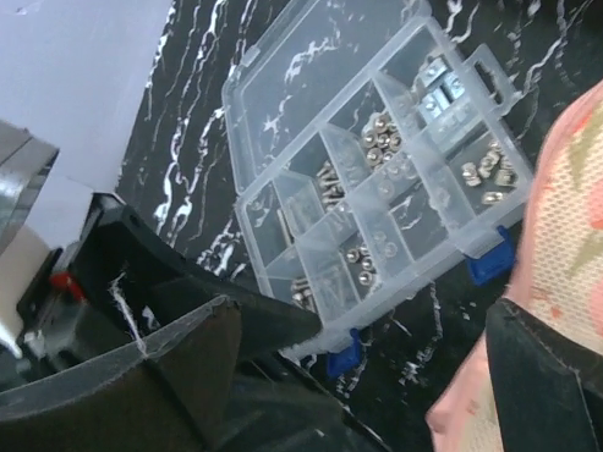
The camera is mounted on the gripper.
**What depth would a depth sensor at the camera report for the spot at [412, 242] in centimeters? Tell me briefly.**
It's 33.7 cm away.

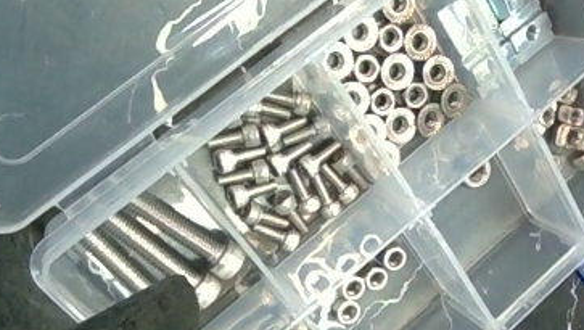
**What depth would a depth sensor at the camera report for the open parts box near [375, 219] in centimeters? Tell me briefly.**
It's 25.4 cm away.

